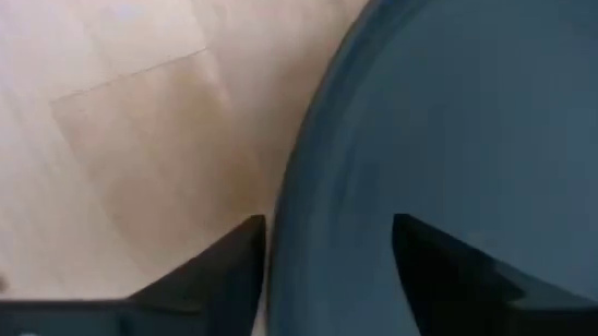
**What depth does the camera see the point at (488, 258) at? Write numbers in words.**
eight centimetres

**From this vantage point, how far off is the point at (102, 187)? Write numbers in words.**
ten centimetres

**what depth is the point at (190, 154) at
Write numbers in words.**
eleven centimetres

**What's the distance to the point at (367, 130) from the camera position? Write numbers in words.**
eleven centimetres

**Tell me the distance between the camera and the point at (183, 48). Write numbers in words.**
ten centimetres

